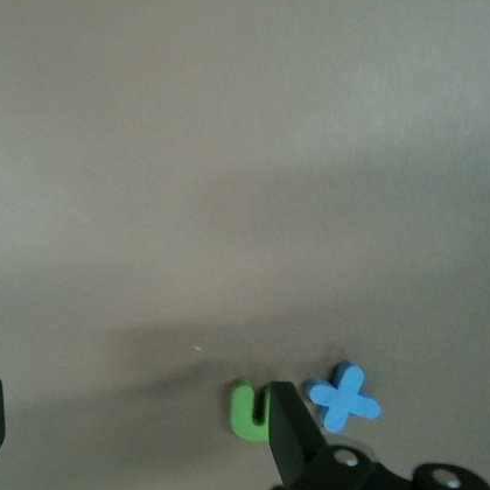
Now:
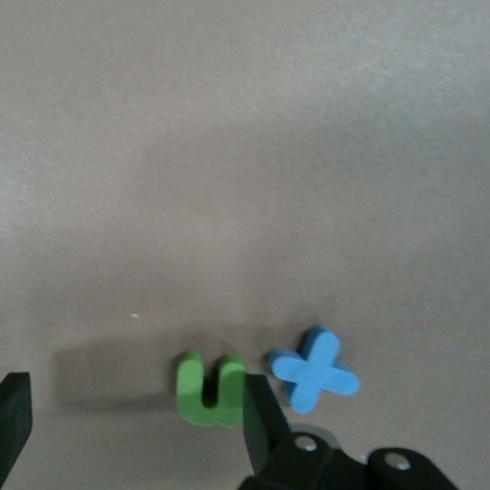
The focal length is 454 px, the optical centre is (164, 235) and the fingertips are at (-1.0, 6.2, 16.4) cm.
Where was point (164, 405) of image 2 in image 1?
[220, 422]
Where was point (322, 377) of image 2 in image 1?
[350, 403]
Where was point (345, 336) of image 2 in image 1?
[369, 370]
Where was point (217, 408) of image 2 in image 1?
[264, 426]
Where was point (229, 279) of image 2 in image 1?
[274, 320]
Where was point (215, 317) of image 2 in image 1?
[262, 351]
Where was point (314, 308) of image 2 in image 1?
[343, 346]
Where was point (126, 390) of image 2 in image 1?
[187, 409]
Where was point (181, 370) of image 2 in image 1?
[235, 394]
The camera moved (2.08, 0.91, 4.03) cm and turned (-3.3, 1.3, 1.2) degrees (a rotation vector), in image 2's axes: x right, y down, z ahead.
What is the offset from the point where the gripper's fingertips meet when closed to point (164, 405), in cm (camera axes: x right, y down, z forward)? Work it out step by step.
Match in image 1: (220, 422)
Lens distortion: small
Without the rotation = (220, 422) rotated by (3.3, -1.3, -1.2) degrees = (212, 391)
Disparity in x = 212 - 164 = 48 px
Pixels from centre = 212 - 164 = 48 px
Depth = (focal length * move right - pixels from centre * move ahead) / disparity = (454 * 2.08 - 48 * 4.03) / 48 = (944.32 - 193.44) / 48 = 750.88 / 48 = 15.6 cm
Right of the camera = (x - centre x) * depth / focal length = (164 - 164) * 15.6 / 454 = 0.0 cm
Down from the camera = (y - centre y) * depth / focal length = (405 - 235) * 15.6 / 454 = 5.8 cm
From the fingertips = (right, down, depth) - fingertips = (0.0, 5.8, 15.6) - (-1.0, 6.2, 16.4) = (1.0, -0.4, -0.8) cm
Is that point where the fingertips would close? yes
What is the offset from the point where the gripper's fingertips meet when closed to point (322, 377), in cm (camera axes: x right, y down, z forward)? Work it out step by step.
Match in image 1: (350, 403)
Lens distortion: small
Without the rotation = (350, 403) rotated by (3.3, -1.3, -1.2) degrees = (338, 369)
Disparity in x = 338 - 322 = 16 px
Pixels from centre = 338 - 164 = 174 px
Depth = (focal length * move right - pixels from centre * move ahead) / disparity = (454 * 2.08 - 174 * 4.03) / 16 = (944.32 - 701.22) / 16 = 243.1 / 16 = 15.2 cm
Right of the camera = (x - centre x) * depth / focal length = (322 - 164) * 15.2 / 454 = 5.3 cm
Down from the camera = (y - centre y) * depth / focal length = (377 - 235) * 15.2 / 454 = 4.8 cm
From the fingertips = (right, down, depth) - fingertips = (5.3, 4.8, 15.2) - (-1.0, 6.2, 16.4) = (6.3, -1.4, -1.2) cm
Is that point where the fingertips would close? no
